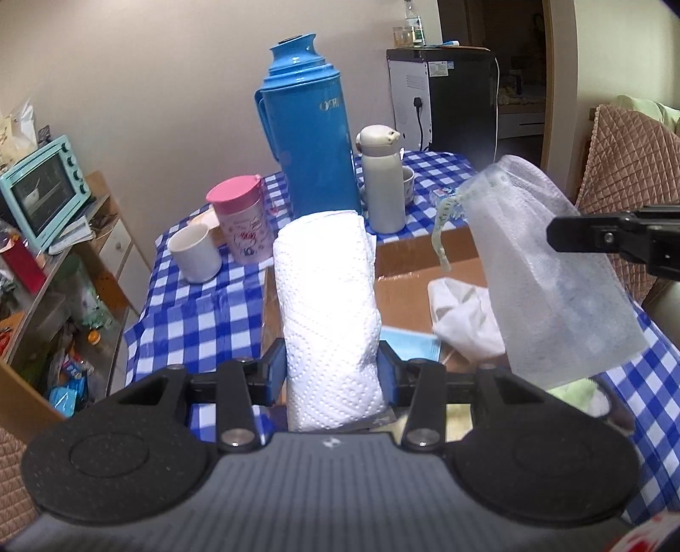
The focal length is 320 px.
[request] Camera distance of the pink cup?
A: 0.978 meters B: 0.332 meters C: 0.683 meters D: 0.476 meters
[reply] D
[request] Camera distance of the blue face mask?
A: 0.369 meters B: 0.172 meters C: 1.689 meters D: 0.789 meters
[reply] A
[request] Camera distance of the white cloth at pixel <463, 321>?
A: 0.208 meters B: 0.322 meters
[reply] B
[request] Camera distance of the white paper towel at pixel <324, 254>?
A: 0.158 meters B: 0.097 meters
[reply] A
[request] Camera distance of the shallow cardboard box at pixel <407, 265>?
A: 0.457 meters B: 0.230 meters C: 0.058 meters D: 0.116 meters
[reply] A
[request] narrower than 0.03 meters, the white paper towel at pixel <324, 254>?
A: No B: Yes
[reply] A
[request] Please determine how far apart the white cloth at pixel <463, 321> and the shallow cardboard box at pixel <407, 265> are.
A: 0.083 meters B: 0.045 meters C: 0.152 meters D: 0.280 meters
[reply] C
